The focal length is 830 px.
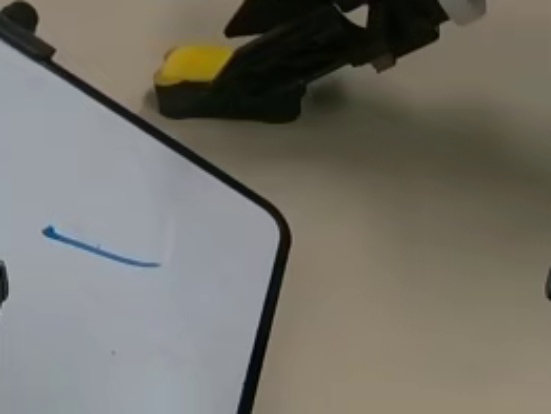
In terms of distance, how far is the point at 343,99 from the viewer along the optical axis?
418 millimetres

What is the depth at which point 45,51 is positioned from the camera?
28.2 cm

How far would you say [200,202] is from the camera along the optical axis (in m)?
0.281

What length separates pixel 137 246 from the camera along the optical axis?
0.254 meters

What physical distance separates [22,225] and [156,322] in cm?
4.8

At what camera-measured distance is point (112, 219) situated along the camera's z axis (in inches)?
10.03

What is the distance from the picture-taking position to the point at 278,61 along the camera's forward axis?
371 mm

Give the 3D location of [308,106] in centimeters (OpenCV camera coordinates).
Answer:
(1.5, -5.0, 41.6)

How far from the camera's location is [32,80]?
0.891 ft

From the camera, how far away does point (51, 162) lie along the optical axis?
0.255 metres

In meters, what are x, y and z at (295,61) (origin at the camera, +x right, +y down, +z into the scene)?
(0.008, -0.063, 0.368)

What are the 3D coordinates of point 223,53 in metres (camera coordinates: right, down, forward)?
(-0.025, -0.073, 0.401)

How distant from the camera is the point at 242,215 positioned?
0.287 metres
